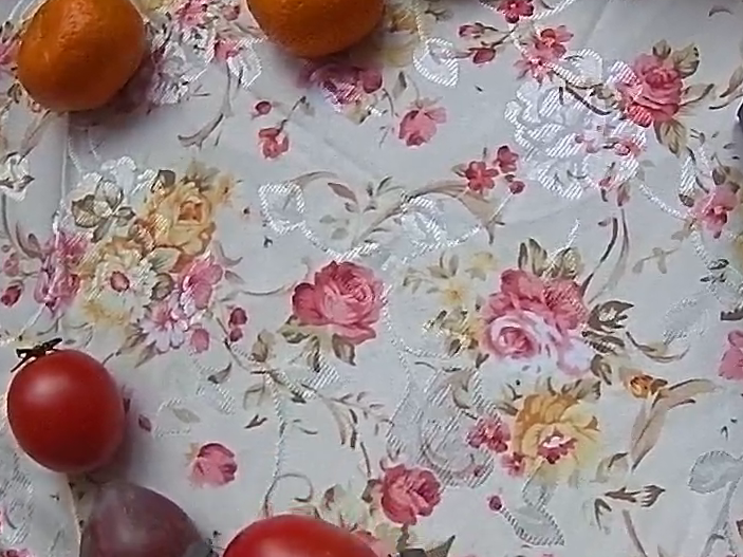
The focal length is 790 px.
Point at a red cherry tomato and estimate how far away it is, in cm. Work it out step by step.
Pixel: (63, 400)
Edge pixels: (37, 356), (94, 468)
Size in pixels = sqrt((94 - 37)^2 + (468 - 356)^2) = 126 px
True size: about 3.6 cm
Distance = focal length * true size / size in pixels = 790 * 3.6 / 126 = 22.6 cm
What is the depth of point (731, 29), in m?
0.20
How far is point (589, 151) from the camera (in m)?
0.21
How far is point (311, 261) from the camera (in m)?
0.22
